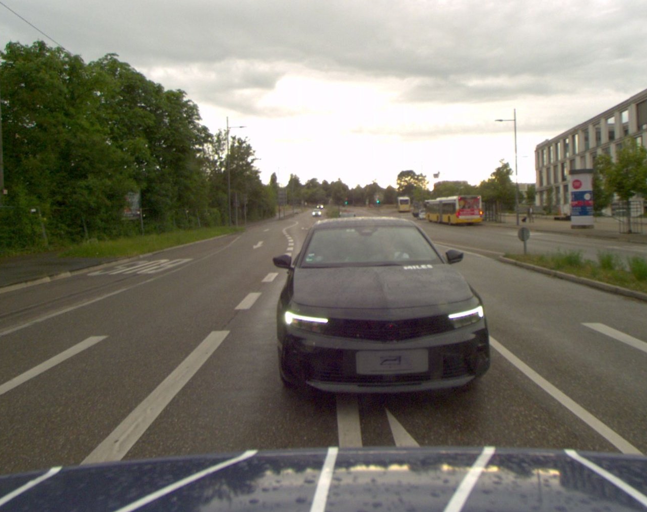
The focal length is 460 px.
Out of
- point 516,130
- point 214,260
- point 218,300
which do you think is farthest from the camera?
point 516,130

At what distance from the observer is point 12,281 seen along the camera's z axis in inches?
487

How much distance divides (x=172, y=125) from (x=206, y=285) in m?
28.6

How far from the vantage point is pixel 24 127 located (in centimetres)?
2143

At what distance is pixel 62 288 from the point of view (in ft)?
41.0

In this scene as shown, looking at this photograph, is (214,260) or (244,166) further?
(244,166)

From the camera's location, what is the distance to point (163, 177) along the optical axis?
3473cm

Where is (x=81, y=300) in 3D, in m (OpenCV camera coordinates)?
(-5.21, 0.91, 10.23)

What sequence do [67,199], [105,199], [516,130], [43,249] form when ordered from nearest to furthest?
[43,249]
[67,199]
[105,199]
[516,130]

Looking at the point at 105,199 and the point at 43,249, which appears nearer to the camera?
the point at 43,249

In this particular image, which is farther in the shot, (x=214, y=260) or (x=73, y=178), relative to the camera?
(x=73, y=178)

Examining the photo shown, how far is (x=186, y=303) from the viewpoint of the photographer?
915 centimetres

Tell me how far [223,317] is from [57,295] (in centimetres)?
584

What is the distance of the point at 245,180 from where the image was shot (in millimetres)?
62106

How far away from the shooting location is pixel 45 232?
2131 cm

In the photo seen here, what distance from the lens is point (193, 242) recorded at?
85.6 feet

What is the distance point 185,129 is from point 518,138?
93.3ft

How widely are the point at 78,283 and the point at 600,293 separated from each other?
12.9m

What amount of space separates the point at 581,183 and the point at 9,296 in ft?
107

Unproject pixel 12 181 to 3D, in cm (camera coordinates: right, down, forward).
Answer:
(-1639, -404, 2450)

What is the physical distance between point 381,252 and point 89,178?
27.2m

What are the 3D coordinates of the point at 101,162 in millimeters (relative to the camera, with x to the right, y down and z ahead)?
(-12575, -5399, 26165)

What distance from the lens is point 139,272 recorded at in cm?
1494
